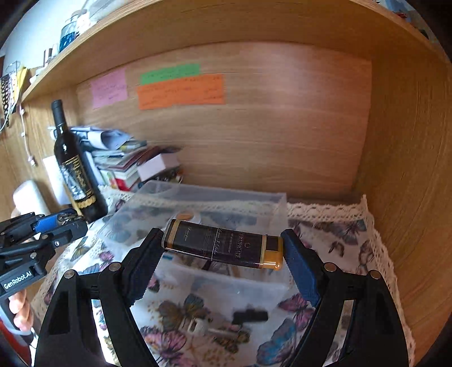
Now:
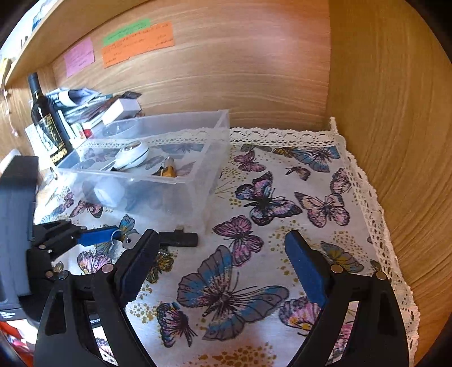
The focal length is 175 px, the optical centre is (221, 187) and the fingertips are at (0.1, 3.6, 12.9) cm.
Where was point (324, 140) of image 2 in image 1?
[354, 214]
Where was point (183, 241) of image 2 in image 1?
[255, 318]
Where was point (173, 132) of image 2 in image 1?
[221, 201]
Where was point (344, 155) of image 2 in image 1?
[371, 231]
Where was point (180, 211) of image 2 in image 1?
[250, 293]
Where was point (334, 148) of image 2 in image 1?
[362, 221]
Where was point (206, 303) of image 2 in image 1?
[280, 361]
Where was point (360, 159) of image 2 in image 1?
[384, 235]
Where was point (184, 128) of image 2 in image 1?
[234, 200]
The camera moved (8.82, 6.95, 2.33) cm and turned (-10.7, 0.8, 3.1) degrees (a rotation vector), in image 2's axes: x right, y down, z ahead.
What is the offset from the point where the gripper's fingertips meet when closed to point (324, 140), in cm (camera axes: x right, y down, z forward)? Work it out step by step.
Same point in image 1: (354, 214)
Lens distortion: too large to triangulate
Depth: about 26.5 cm
Right of the camera: about 18.2 cm
Down from the camera: about -8.3 cm
From the fingertips = (right, down, depth) - fingertips = (18.2, -8.3, 26.5) - (0.1, 3.6, 12.9) = (18.1, -11.9, 13.6) cm
If I closed now, would that point be between the fingertips? no
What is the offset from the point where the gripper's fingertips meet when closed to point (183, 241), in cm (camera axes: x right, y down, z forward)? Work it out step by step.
Same point in image 1: (255, 318)
Lens distortion: too large to triangulate
Depth: about 17.2 cm
Right of the camera: about -4.0 cm
Down from the camera: about 5.6 cm
From the fingertips = (right, down, depth) - fingertips = (-4.0, 5.6, 17.2) - (0.1, 3.6, 12.9) = (-4.1, 2.0, 4.3) cm
If I closed now, would that point be between the fingertips? no
